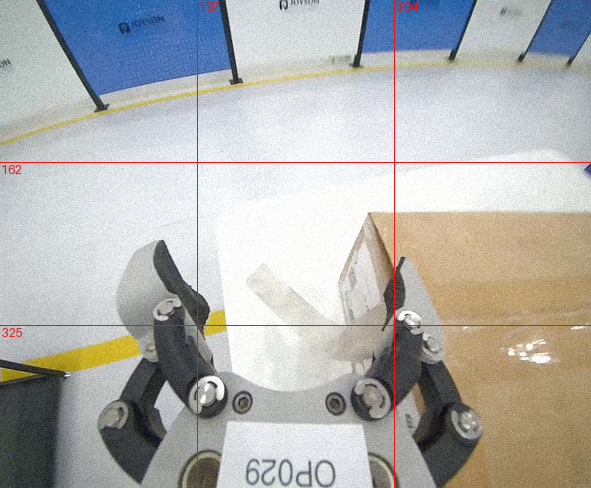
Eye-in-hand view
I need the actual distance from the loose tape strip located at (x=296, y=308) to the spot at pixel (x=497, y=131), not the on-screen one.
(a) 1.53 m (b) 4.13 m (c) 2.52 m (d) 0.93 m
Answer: (c)
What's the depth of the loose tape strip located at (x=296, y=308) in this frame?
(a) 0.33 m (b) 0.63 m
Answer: (a)
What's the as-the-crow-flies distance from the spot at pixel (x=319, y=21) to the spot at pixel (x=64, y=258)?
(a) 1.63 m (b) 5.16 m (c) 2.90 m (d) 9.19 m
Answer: (c)
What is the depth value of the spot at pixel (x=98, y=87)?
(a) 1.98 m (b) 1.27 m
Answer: (a)
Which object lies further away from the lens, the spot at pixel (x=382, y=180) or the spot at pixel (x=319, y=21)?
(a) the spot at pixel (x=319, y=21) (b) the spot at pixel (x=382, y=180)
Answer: (a)
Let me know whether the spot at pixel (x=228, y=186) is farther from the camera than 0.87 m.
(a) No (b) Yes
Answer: (b)
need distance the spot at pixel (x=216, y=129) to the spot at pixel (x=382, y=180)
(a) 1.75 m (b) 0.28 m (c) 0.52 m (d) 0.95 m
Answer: (a)
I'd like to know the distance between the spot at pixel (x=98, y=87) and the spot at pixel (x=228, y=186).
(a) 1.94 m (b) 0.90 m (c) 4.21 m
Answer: (a)
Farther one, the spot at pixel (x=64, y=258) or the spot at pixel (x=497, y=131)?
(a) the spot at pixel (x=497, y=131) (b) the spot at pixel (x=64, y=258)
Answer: (a)
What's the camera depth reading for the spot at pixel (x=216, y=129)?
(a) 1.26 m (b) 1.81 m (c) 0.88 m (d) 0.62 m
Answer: (b)
